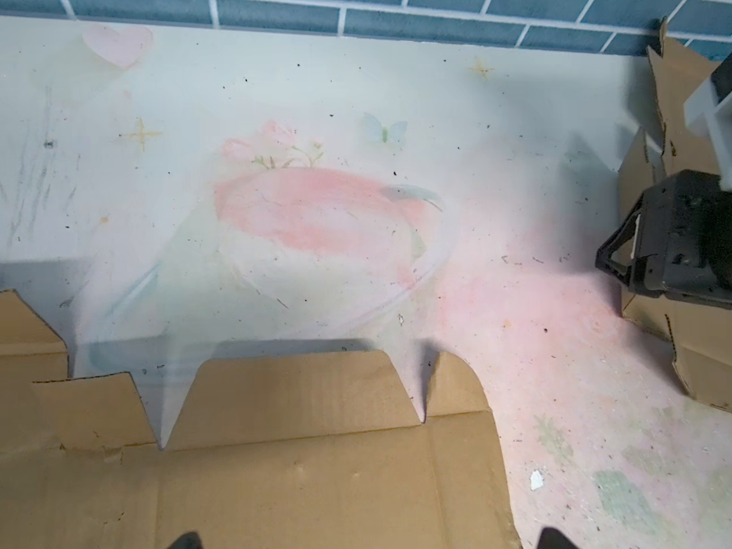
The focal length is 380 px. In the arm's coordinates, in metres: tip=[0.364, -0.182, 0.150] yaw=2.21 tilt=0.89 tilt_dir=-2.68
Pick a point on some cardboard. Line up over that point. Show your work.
Cardboard: at (345, 506)
Spot straight below the gripper: (309, 522)
Offset right in the picture ≈ 0.021 m
Offset up in the picture ≈ 0.008 m
Picture right, in the arm's axes = (cos(yaw), sin(yaw)) = (cos(2.21), sin(2.21)) = (-0.597, 0.803)
Picture up, in the arm's axes = (-sin(yaw), cos(yaw)) = (-0.803, -0.597)
Move = offset right × picture right + offset up × picture up = 0.021 × (-0.597, 0.803) + 0.008 × (-0.803, -0.597) = (-0.019, 0.012) m
Target = tip + move = (0.364, -0.182) + (-0.019, 0.012) = (0.345, -0.170) m
Length of the move = √((-0.019)² + 0.012²) = 0.022 m
Lined up to begin with (within 0.02 m)? 0.022 ≥ 0.02, so no
